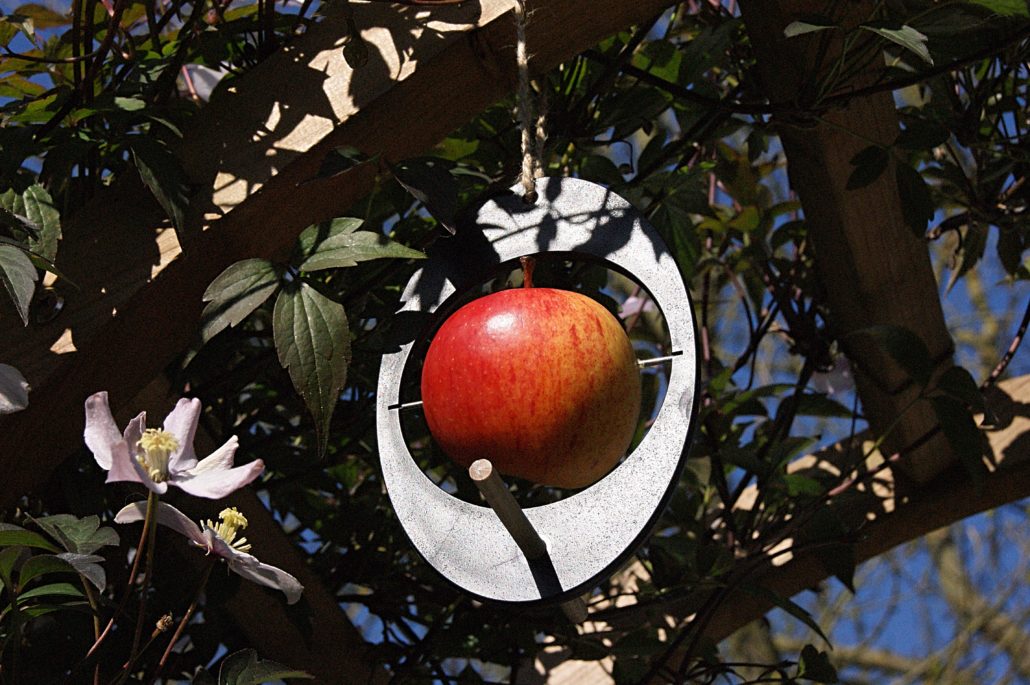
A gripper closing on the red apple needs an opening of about three inches.
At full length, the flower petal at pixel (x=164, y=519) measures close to one inch.
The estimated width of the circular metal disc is six inches.
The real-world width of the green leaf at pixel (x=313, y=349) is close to one inch.
